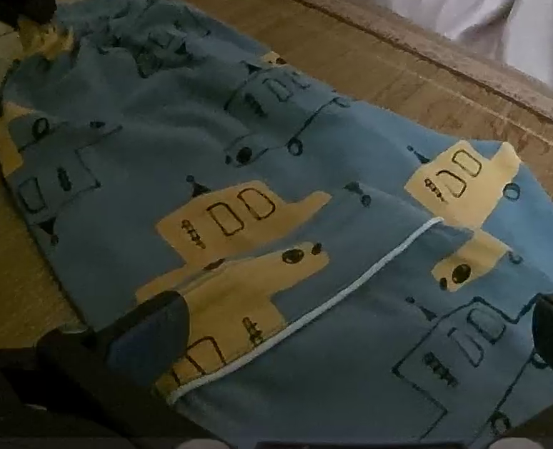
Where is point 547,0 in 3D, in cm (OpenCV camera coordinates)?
(20.2, -16.9, 34.0)

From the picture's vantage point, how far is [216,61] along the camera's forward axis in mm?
268

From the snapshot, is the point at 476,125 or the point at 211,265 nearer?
the point at 211,265

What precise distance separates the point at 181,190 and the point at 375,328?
0.09 meters

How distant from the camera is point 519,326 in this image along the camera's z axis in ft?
0.62

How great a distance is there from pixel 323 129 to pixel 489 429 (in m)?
0.15

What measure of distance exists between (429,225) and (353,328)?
0.06m

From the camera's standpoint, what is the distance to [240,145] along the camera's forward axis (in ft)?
0.77

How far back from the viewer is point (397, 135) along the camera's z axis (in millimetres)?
248

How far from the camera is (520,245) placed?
0.21 m

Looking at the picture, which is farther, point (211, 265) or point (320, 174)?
point (320, 174)

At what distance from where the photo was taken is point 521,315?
19.1cm

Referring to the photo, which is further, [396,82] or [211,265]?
[396,82]

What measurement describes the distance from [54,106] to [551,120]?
0.31 meters

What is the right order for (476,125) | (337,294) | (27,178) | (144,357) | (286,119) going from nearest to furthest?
(144,357)
(337,294)
(27,178)
(286,119)
(476,125)

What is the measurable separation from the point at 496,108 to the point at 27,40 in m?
0.29

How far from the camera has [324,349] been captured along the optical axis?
173mm

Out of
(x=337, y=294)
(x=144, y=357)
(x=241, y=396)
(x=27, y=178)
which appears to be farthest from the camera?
(x=27, y=178)

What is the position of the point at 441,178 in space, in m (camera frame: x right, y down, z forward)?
(0.074, -0.021, 0.232)

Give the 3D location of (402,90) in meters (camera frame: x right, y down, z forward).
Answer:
(0.080, -0.086, 0.328)

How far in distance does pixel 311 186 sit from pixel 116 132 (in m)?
0.09

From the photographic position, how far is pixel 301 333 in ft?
0.58

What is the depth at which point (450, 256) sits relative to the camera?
20.2 cm
